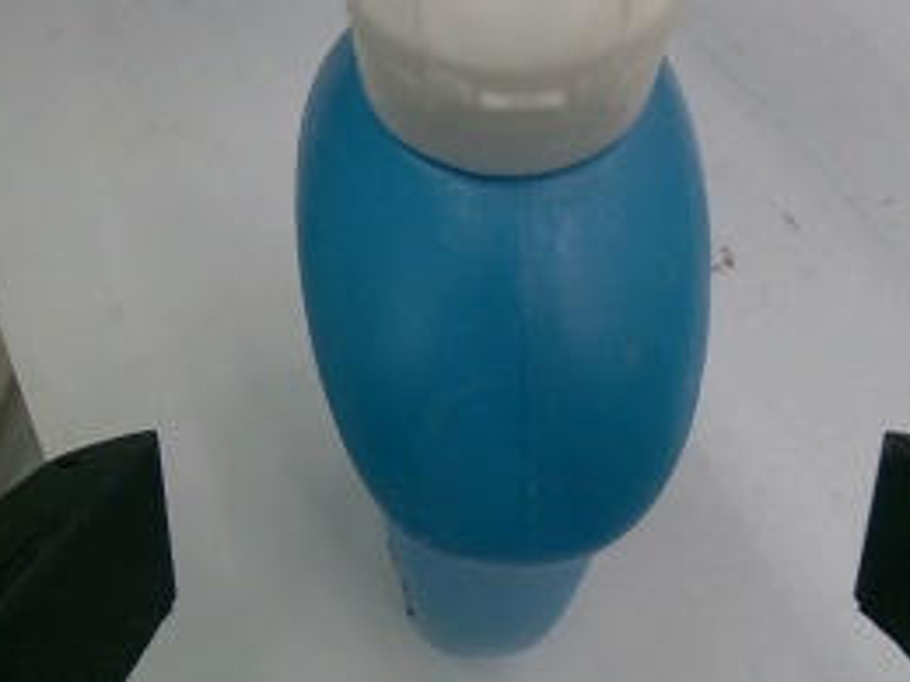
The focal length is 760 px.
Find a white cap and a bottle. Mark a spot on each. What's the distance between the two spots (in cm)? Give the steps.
White cap: pixel (509, 82), depth ≈ 6.7 cm
Bottle: pixel (502, 197), depth ≈ 7.9 cm
Offset across the image ≈ 0.7 cm
Depth offset = 7.9 - 6.7 = 1.2 cm
Total distance = √(offset across the image² + depth offset²) = √(0.7² + 1.2²) = 1.4 cm
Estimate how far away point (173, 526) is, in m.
0.245
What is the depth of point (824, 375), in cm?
26.0
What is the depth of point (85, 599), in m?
0.076
